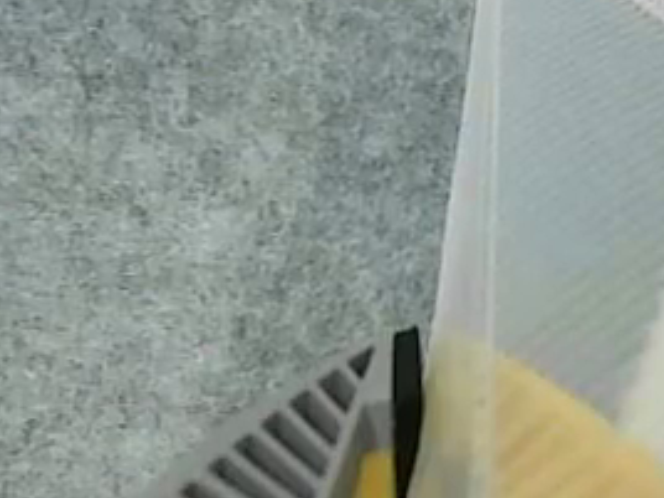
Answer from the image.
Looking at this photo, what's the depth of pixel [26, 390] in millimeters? 204 mm.
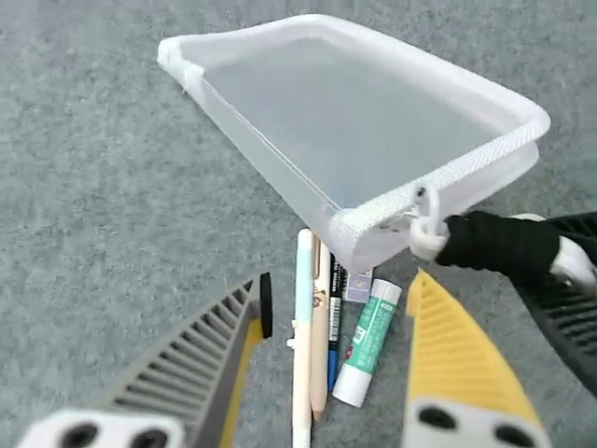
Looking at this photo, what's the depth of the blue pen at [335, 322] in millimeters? 279 mm.
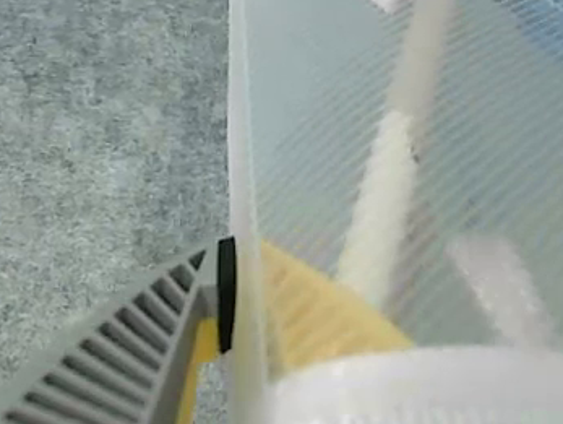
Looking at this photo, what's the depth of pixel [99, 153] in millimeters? 206 mm.
